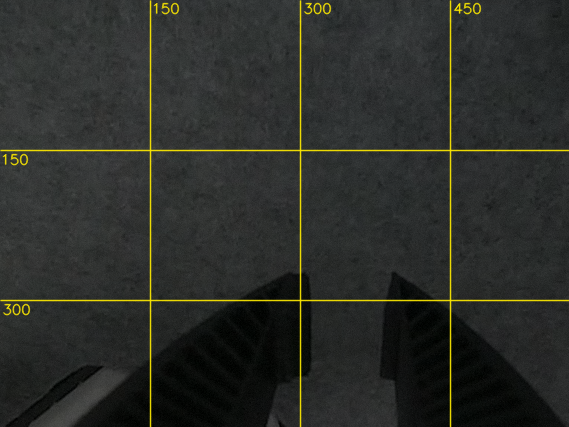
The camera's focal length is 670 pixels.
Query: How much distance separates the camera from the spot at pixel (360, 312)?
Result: 9.3 in
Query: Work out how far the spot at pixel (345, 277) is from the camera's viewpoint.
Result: 9.1 in
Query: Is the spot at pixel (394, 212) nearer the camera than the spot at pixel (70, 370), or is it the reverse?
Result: the spot at pixel (394, 212)
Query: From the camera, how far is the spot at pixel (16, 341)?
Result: 10.1 in
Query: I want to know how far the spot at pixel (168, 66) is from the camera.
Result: 8.1 in
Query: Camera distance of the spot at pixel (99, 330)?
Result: 9.8 in
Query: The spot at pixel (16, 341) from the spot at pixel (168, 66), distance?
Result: 4.7 in
